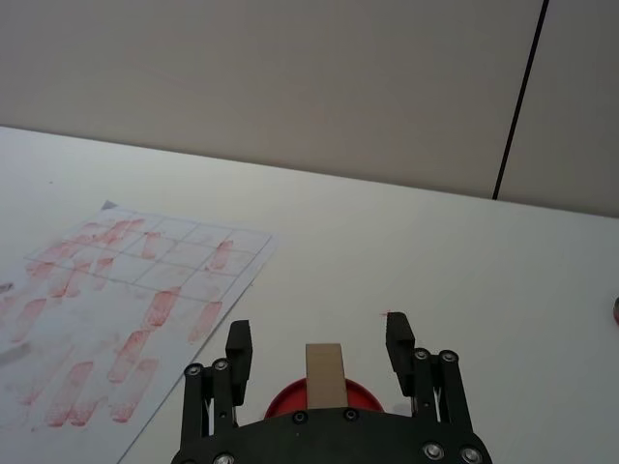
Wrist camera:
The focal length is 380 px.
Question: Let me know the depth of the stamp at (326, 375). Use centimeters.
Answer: About 14.3 cm.

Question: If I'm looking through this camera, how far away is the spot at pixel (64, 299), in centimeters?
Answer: About 28.2 cm.

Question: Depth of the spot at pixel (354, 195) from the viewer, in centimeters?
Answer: About 41.1 cm.

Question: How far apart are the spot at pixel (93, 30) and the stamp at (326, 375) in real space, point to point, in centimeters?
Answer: About 54.5 cm.

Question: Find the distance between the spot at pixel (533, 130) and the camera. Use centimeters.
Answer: About 35.4 cm.

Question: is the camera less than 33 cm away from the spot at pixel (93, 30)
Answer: No.

